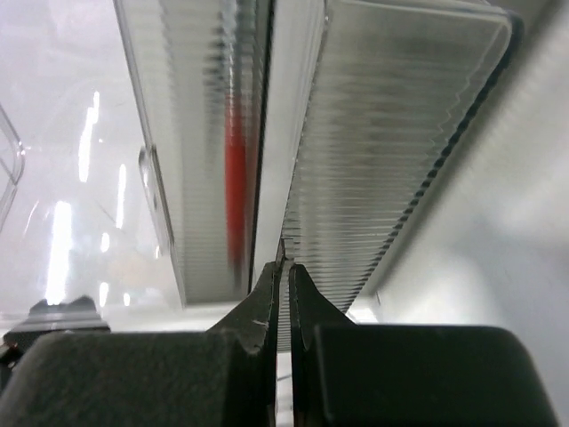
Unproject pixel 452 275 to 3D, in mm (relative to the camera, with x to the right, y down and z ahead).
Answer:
(93, 34, 197)

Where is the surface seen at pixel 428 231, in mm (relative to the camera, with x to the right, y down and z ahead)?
(88, 10, 219)

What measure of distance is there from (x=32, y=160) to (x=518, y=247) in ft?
1.295

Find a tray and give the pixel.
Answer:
(342, 196)

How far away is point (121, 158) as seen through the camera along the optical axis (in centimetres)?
33.9

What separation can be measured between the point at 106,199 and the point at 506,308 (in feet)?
1.158

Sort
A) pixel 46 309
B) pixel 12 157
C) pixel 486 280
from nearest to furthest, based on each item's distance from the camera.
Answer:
pixel 486 280, pixel 12 157, pixel 46 309

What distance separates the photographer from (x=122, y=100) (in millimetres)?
322

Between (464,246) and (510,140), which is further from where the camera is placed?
(464,246)

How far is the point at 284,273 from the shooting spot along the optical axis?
132 mm

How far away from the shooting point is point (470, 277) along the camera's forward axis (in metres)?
0.182

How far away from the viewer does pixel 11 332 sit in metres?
0.413

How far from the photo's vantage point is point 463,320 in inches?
7.38

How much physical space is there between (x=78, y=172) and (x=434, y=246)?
32.8 centimetres

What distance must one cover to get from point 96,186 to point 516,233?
355 millimetres

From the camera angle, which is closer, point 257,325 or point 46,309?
point 257,325

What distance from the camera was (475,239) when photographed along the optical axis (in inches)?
7.02

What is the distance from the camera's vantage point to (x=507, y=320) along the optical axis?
159 millimetres
